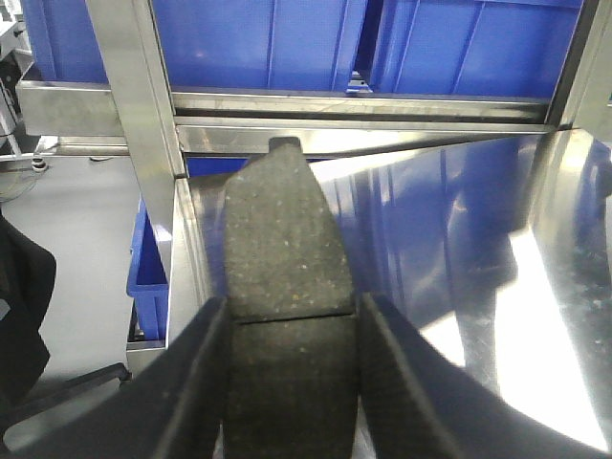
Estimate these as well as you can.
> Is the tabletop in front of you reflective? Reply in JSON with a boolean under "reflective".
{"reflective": true}
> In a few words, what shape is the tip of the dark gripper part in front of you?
Tapered, with a narrow blunt end
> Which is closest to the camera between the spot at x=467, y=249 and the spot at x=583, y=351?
the spot at x=583, y=351
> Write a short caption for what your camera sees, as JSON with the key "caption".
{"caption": "A dark gripper held over a shiny metal table, with blue panels behind it"}
